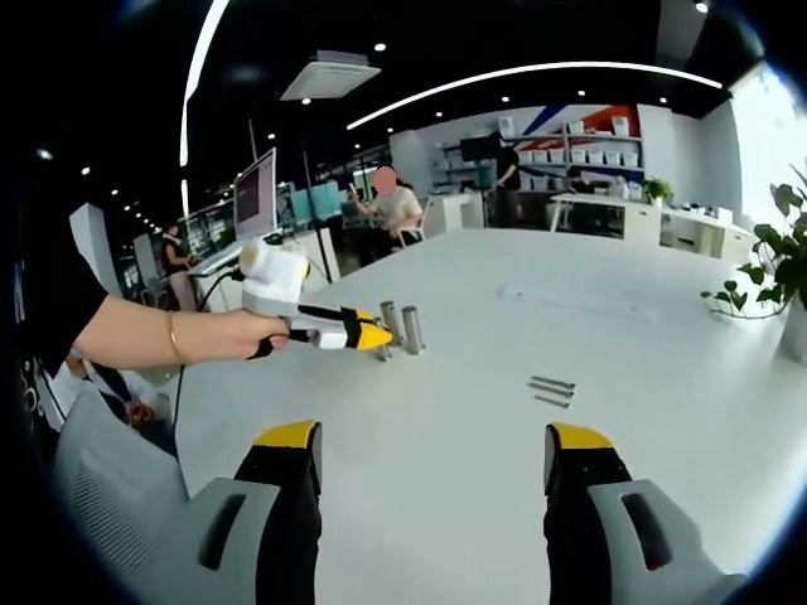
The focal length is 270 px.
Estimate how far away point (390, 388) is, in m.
0.307
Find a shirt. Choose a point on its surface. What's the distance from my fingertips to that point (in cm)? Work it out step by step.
Where the fingertips would meet: pixel (428, 429), depth ≈ 12.5 cm
Shirt: pixel (396, 207), depth ≈ 246.8 cm
Forward = object depth - fingertip depth = 246.8 - 12.5 = 234.3 cm
Right of the fingertips ≈ -23.5 cm
Down from the fingertips ≈ -104.0 cm
Distance = √(forward² + right² + down²) = √(234.3² + (-23.5)² + (-104.0)²) = 257.4 cm
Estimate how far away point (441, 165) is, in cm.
559.3
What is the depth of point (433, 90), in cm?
362.3
